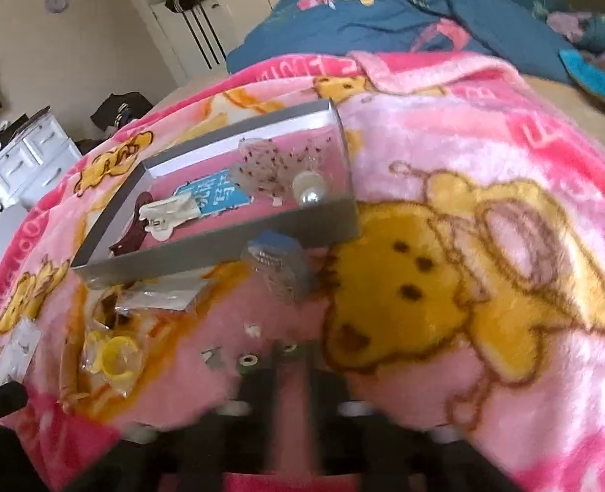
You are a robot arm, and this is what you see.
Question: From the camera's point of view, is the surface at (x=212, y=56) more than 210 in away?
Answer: No

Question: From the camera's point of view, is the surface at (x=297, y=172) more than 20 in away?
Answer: No

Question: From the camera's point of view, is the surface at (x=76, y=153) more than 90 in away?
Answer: No

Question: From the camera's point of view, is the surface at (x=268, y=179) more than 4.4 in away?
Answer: Yes

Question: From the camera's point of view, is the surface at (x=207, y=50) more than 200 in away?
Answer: No

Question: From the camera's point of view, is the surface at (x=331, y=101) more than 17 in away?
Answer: No

